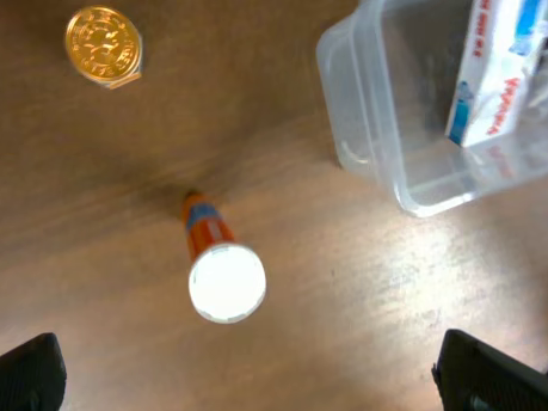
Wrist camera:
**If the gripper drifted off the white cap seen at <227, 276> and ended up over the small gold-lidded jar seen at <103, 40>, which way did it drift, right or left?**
Left.

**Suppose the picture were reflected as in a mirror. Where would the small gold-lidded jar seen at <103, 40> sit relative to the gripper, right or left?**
Right.

